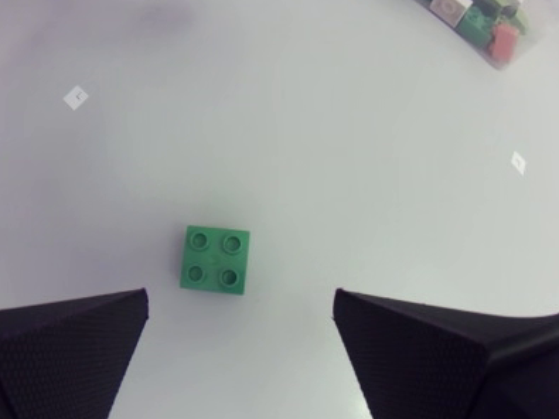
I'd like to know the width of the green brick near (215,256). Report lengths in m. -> 0.03 meters
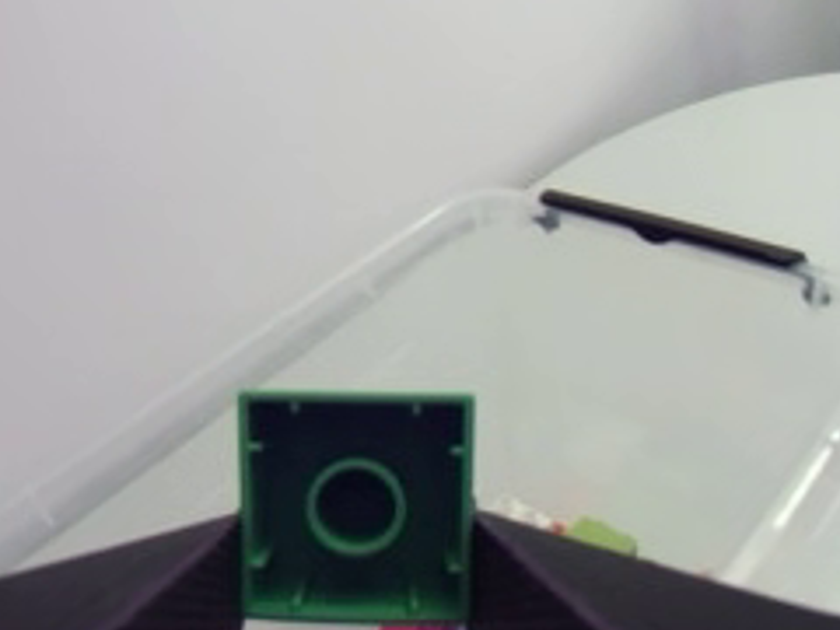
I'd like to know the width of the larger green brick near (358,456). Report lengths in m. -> 0.03 meters
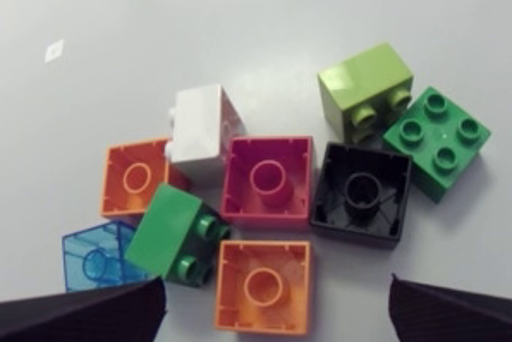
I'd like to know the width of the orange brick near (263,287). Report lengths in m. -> 0.03 meters
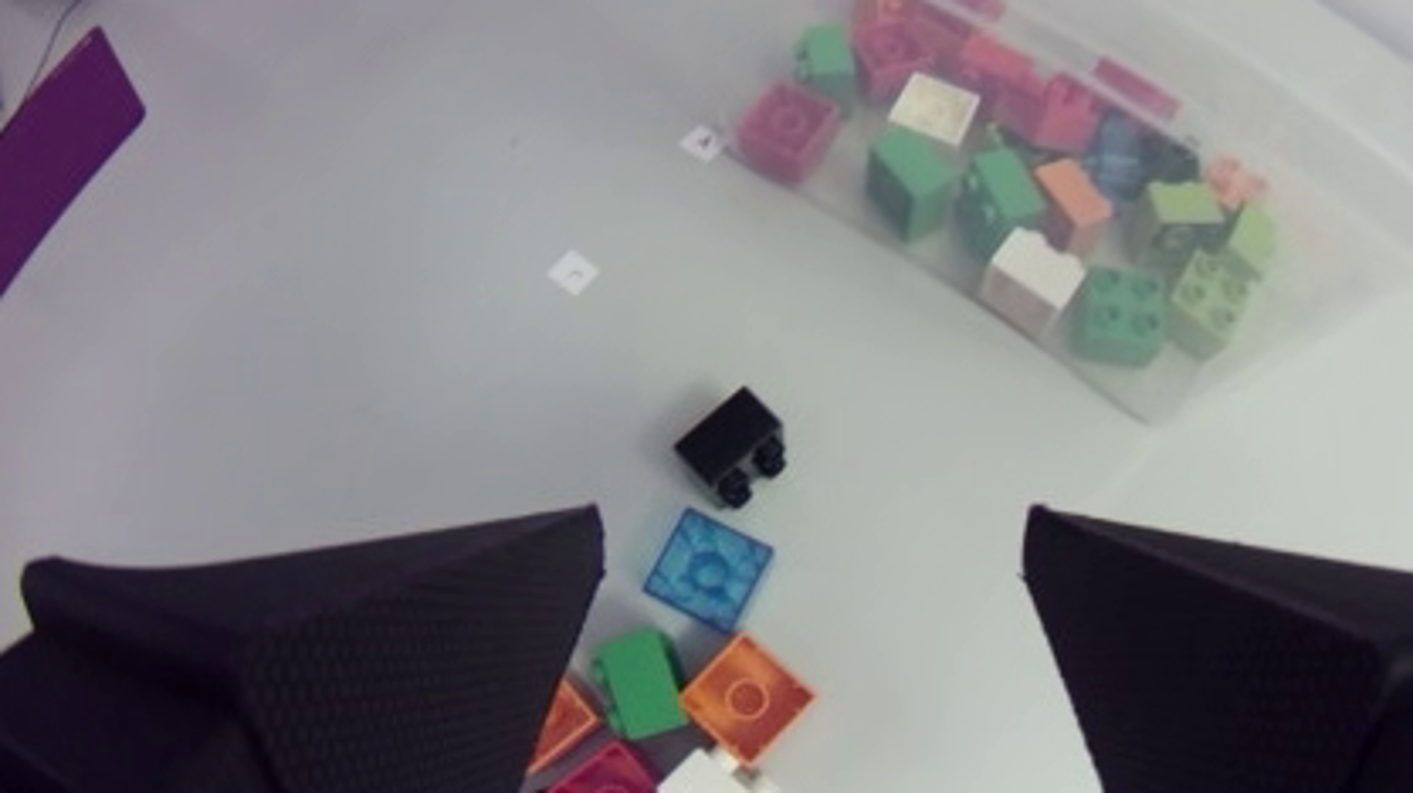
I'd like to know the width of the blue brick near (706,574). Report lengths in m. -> 0.03 meters
